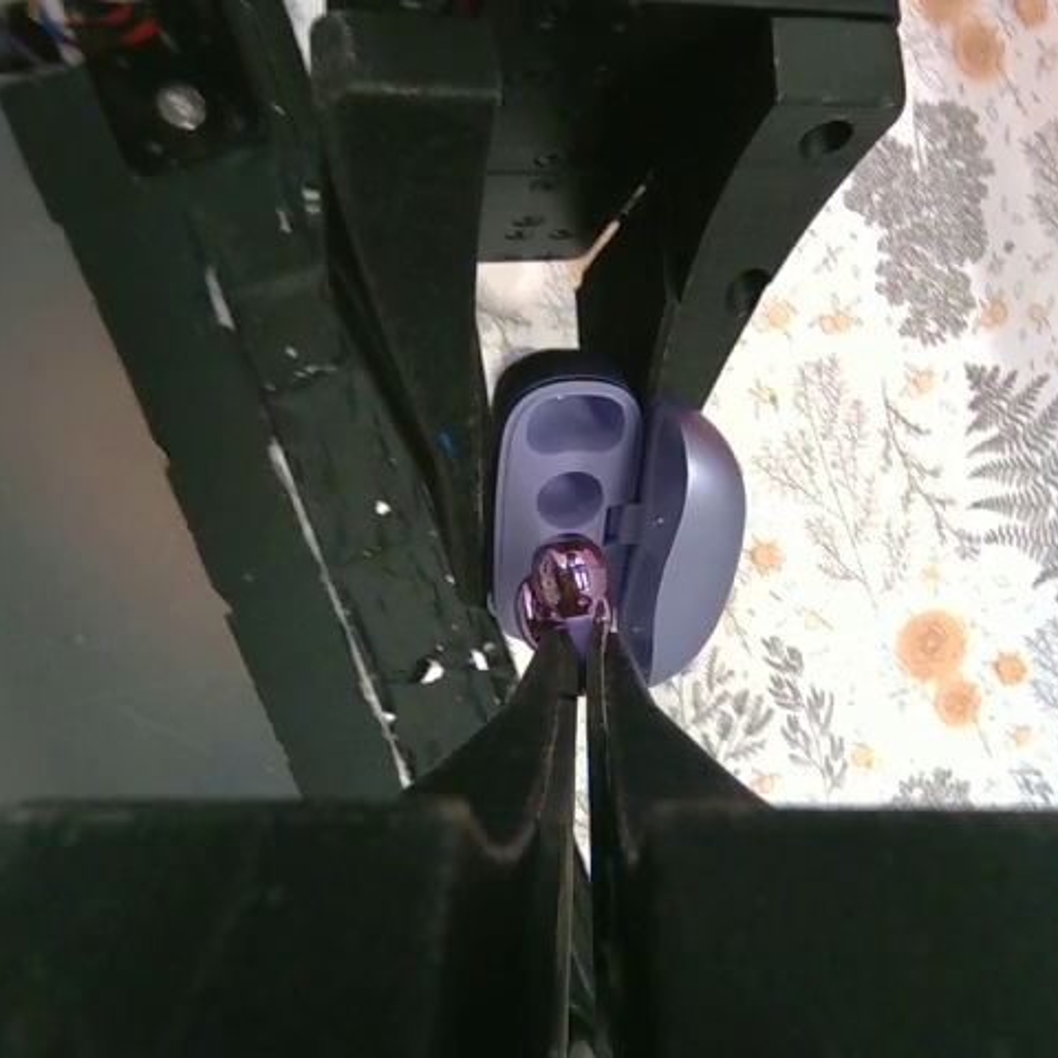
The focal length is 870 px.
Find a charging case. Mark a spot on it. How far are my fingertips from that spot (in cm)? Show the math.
Where the fingertips would meet: pixel (585, 650), depth ≈ 14.9 cm
Charging case: pixel (649, 486), depth ≈ 17.0 cm
Ahead = object depth − fingertip depth = 17.0 − 14.9 = 2.1 cm
Right of the fingertips ≈ 1.2 cm
Down from the fingertips ≈ -2.9 cm
Distance = √(ahead² + right² + down²) = √(2.1² + 1.2² + (-2.9)²) = 3.8 cm
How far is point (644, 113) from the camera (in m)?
0.139
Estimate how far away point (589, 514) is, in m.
0.172
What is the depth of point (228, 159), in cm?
41.9
